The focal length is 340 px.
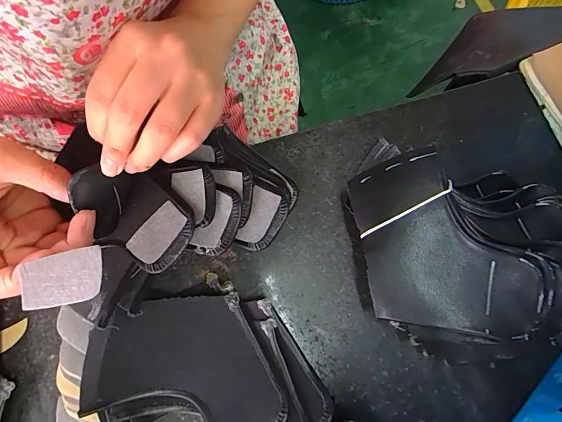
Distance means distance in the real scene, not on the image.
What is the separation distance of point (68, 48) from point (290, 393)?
0.773 ft

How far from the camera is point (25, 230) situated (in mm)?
204

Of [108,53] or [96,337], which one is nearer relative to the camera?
[108,53]

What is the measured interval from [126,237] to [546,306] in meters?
0.272

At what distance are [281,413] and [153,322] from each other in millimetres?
104

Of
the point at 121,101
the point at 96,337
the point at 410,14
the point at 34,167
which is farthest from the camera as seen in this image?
the point at 410,14

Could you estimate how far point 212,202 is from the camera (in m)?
0.234

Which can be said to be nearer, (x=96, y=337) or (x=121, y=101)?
(x=121, y=101)

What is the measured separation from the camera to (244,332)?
0.232 m

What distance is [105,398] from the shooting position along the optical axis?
0.664 feet

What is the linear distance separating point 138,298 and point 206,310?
0.158 ft

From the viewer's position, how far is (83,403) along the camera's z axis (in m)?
0.195

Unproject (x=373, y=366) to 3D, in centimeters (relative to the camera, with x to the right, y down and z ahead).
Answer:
(6.6, 11.3, 25.1)

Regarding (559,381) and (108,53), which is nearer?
(108,53)

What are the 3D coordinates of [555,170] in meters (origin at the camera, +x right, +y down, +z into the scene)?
(0.222, -0.033, 0.294)

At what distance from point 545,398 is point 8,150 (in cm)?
36.5

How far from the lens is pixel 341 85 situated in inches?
47.92

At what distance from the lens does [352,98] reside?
1.208m

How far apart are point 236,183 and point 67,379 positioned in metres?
0.177

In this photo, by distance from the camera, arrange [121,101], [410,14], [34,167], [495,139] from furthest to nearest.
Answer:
[410,14] → [495,139] → [34,167] → [121,101]

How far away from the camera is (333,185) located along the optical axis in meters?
0.277

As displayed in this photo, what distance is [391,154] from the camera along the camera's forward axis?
0.914 ft

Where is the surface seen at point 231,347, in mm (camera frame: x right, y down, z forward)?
(-35, 94, 229)
